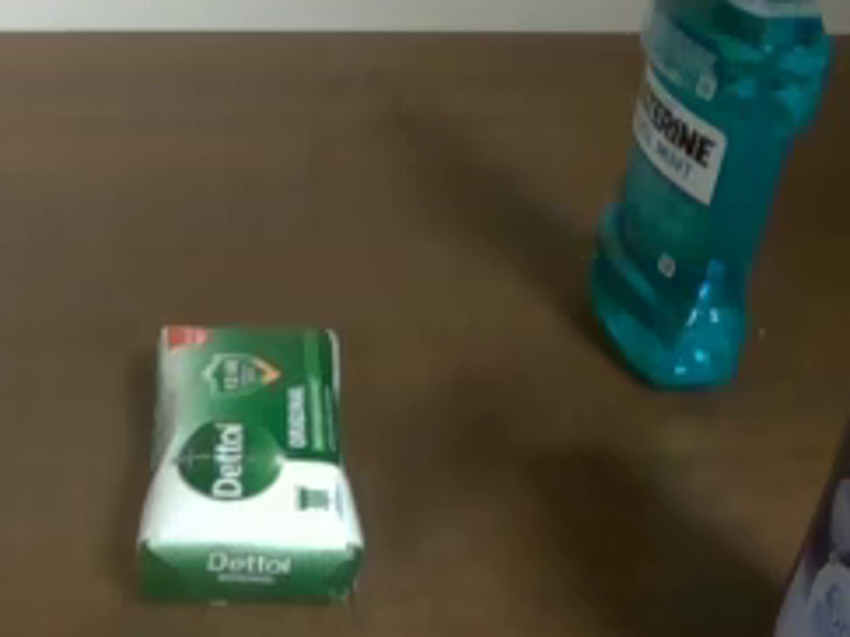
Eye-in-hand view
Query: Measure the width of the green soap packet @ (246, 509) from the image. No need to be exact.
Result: 5 centimeters
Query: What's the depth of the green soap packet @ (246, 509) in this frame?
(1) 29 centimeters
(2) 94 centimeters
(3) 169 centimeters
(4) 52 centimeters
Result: (1) 29 centimeters
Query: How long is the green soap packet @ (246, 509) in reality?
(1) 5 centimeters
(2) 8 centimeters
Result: (2) 8 centimeters
